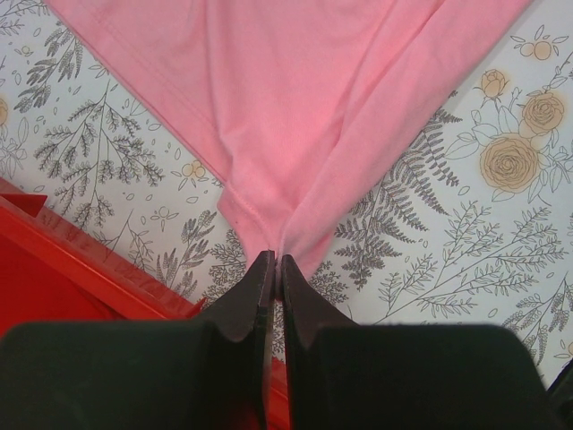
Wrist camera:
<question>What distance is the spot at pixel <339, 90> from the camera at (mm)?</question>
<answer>Maybe 249 millimetres.</answer>
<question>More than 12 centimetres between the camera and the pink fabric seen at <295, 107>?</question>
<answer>Yes.</answer>
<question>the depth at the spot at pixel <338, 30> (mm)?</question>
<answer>250 millimetres.</answer>
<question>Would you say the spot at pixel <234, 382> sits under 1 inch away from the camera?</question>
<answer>No.</answer>
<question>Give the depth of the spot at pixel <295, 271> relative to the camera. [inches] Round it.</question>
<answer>Approximately 5 inches.</answer>
